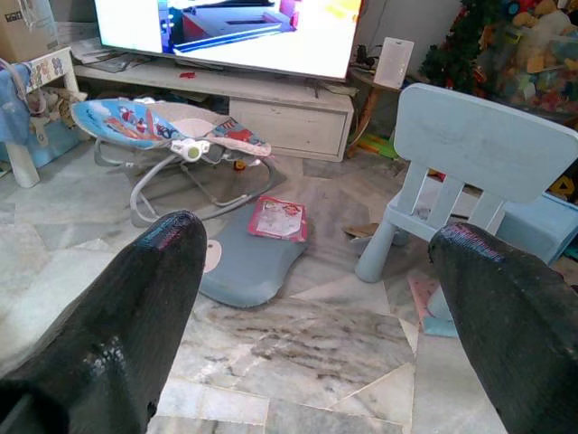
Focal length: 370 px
- Kindly provide the distance between the spot at pixel <182, 218> and the spot at pixel <443, 171>. (in meters) Leave out the unit.
= 0.902
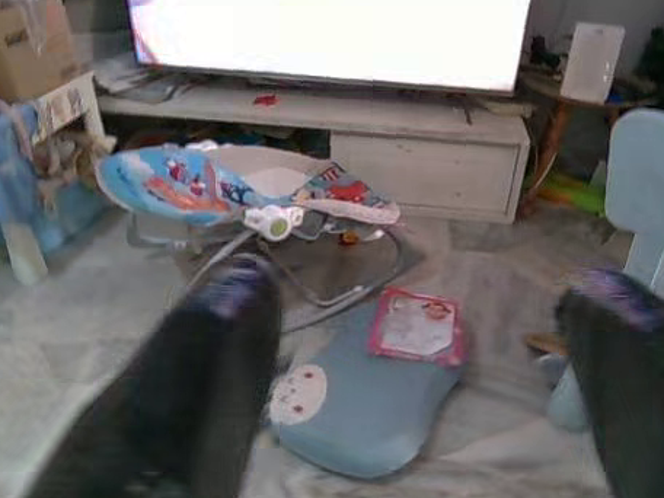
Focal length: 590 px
- Kindly provide the distance between the spot at pixel <328, 354> and the spot at pixel <350, 357>. (in meters) Leave out the unit.
= 0.047
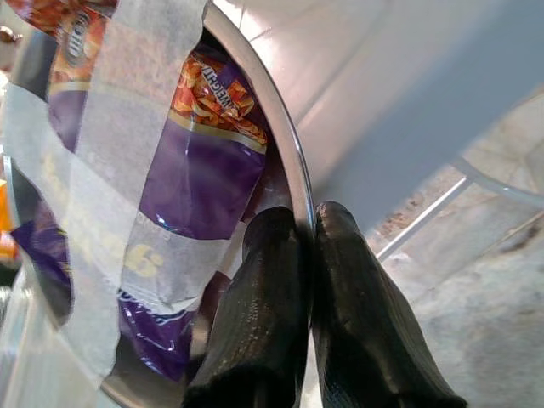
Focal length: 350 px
- Kindly provide the distance between the spot at pixel <33, 26> and the spot at pixel <126, 290>. (in meters) Leave out the unit.
= 0.103
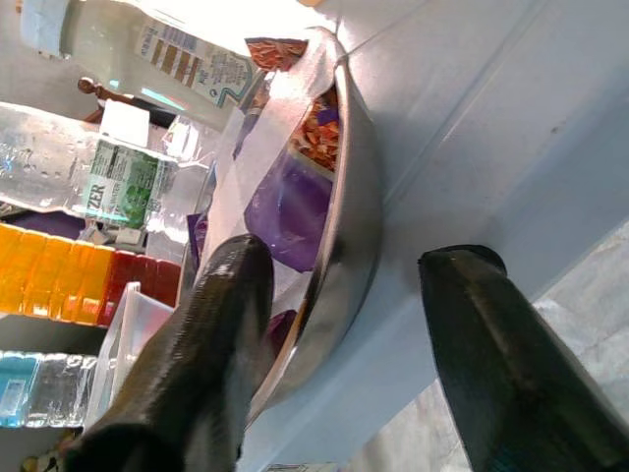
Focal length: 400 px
- Kindly provide the distance between the spot at pixel <287, 178> and the spot at pixel <138, 198>. (in meters) Leave out the unit.
= 0.181
